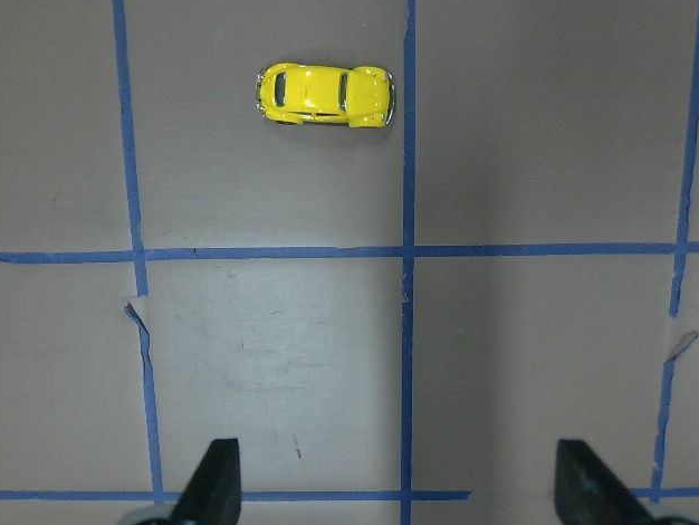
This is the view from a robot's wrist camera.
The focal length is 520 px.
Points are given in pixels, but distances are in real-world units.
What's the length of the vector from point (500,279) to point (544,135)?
0.129 m

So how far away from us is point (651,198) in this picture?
0.449 m

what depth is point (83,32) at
0.434 m

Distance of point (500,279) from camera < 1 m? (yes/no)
yes

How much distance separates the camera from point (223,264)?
0.465 m

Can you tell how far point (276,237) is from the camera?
0.460 m

